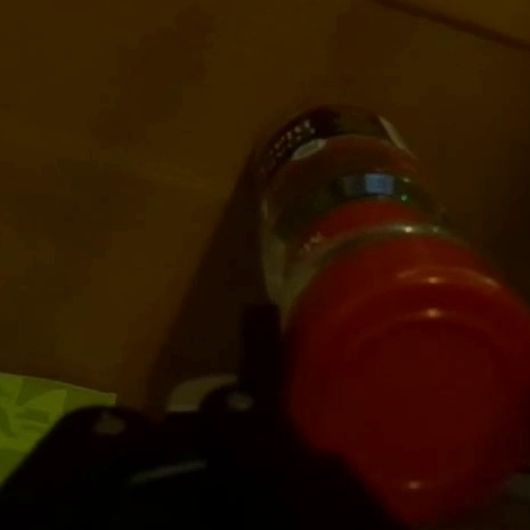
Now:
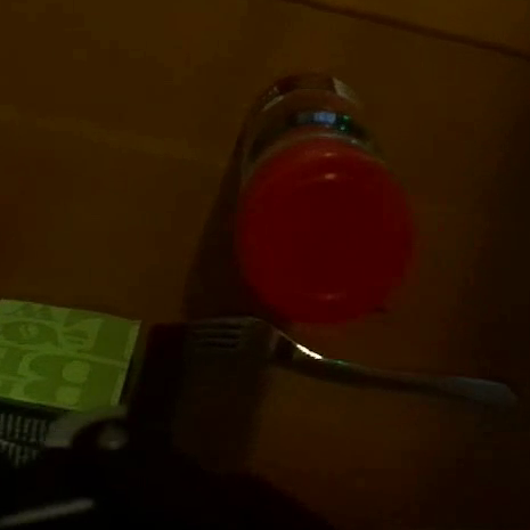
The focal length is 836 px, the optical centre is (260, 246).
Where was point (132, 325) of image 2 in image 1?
[105, 400]
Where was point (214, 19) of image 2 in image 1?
[248, 8]
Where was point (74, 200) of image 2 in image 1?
[39, 235]
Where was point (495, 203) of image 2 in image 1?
out of view
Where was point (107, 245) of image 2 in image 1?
[79, 295]
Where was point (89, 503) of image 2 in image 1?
on the gripper
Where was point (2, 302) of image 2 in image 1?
out of view
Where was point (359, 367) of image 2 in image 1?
hidden
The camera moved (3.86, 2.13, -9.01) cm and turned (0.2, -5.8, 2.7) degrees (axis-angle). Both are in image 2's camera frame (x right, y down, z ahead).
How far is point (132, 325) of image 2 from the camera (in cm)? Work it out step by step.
Same point in image 1: (105, 400)
Lens distortion: small
Without the rotation = (105, 400) rotated by (-0.2, 5.8, -2.7) degrees = (198, 406)
Parallax in y = 406 - 325 = 81 px
Pixels from centre = 406 - 246 = 160 px
Depth = (focal length * move down - pixels from centre * move ahead) / parallax = (836 * 2.13 - 160 * (-9.01)) / 81 = (1780.68 - (-1441.6)) / 81 = 3222.28 / 81 = 39.8 cm
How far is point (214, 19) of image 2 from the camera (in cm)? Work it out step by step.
Same point in image 1: (248, 8)
Lens distortion: small
Without the rotation = (248, 8) rotated by (-0.2, 5.8, -2.7) degrees = (322, 9)
Parallax in x = 322 - 214 = 108 px
Pixels from centre = 322 - 260 = 62 px
Depth = (focal length * move right - pixels from centre * move ahead) / parallax = (836 * 3.86 - 62 * (-9.01)) / 108 = (3226.96 - (-558.62)) / 108 = 3785.58 / 108 = 35.1 cm
